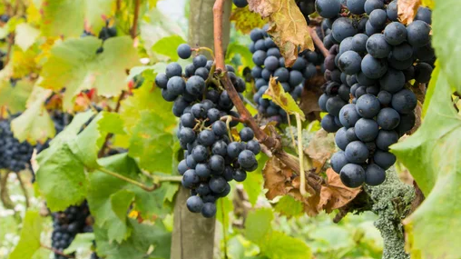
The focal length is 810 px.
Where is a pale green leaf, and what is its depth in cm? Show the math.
Location: (34, 119)
Opposite edges: (29, 142), (42, 88)
Apparent span = sqrt((42 - 29)^2 + (142 - 88)^2) = 56 px
Actual span: about 8.4 cm
Depth = focal length * actual span / apparent span = 810 * 8.4 / 56 = 121.5 cm
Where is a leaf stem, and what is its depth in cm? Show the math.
Location: (300, 155)
Opposite edges: (298, 113), (304, 196)
Apparent span = sqrt((304 - 298)^2 + (196 - 113)^2) = 83 px
Actual span: about 6.6 cm
Depth = focal length * actual span / apparent span = 810 * 6.6 / 83 = 64.4 cm
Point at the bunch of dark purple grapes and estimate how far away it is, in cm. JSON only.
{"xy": [370, 78], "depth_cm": 56.3}
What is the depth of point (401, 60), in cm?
54.9
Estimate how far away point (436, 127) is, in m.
0.499
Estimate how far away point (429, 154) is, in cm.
50.0
